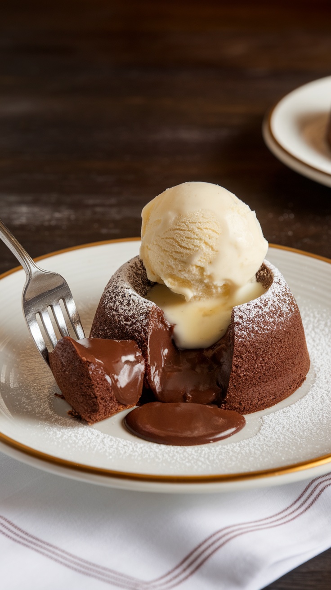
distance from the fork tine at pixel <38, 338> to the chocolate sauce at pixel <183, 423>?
Around 7.2 cm.
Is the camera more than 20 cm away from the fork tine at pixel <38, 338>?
Yes
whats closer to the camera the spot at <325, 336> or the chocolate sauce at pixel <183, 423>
The chocolate sauce at pixel <183, 423> is closest.
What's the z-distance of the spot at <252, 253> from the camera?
It's roughly 38.1 cm from the lens.
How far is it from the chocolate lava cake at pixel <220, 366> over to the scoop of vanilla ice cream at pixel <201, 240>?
That's roughly 4.9 cm.
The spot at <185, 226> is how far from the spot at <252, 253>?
About 2.9 cm, straight-line.
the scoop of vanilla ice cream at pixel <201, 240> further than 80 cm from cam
No
